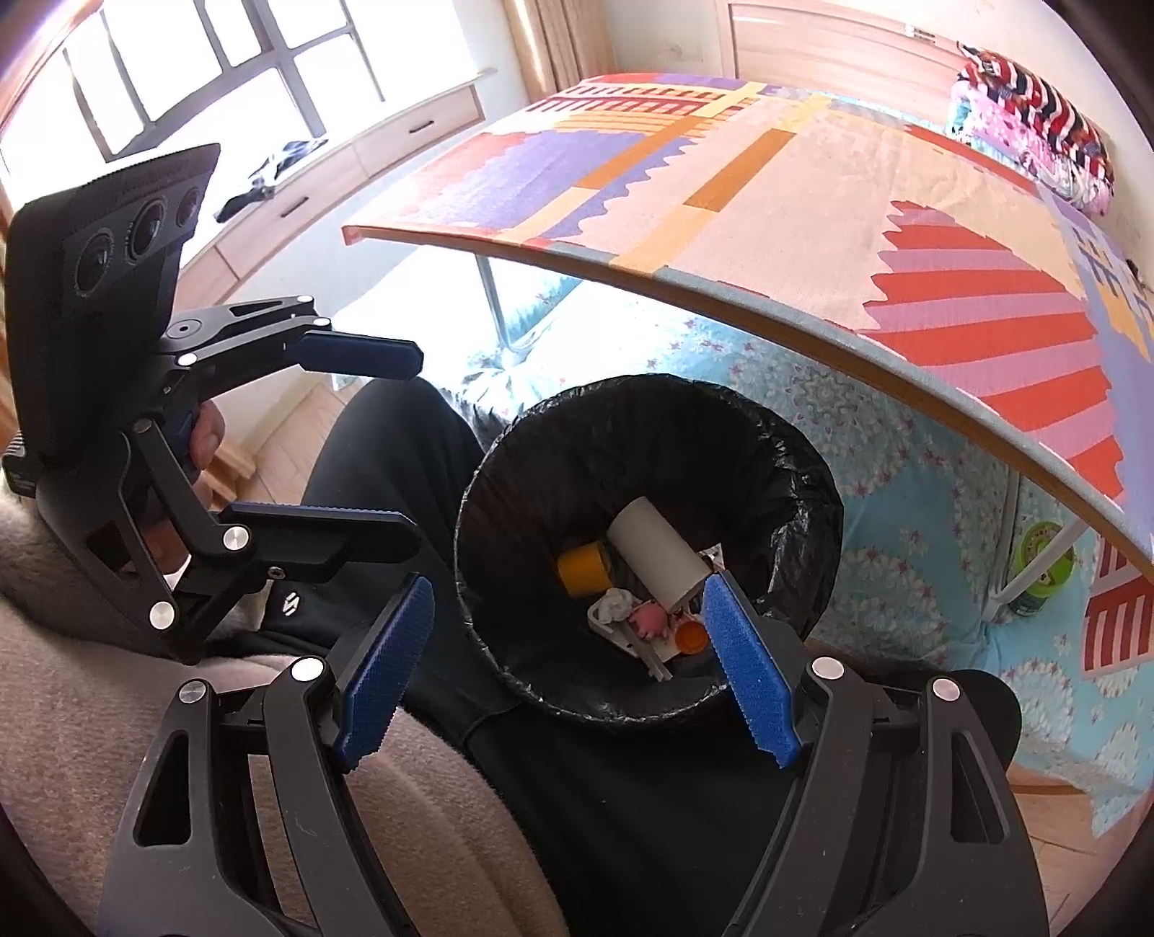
Is the white cardboard roll more than 5 in in width?
nope
distance from camera to the white cardboard roll?
15.3 in
Say how far the white cardboard roll at pixel (647, 541) is from the pink toy at pixel (650, 619).
2.7 in
How far into the scene is the pink toy, counting from the camera?
14.5 in
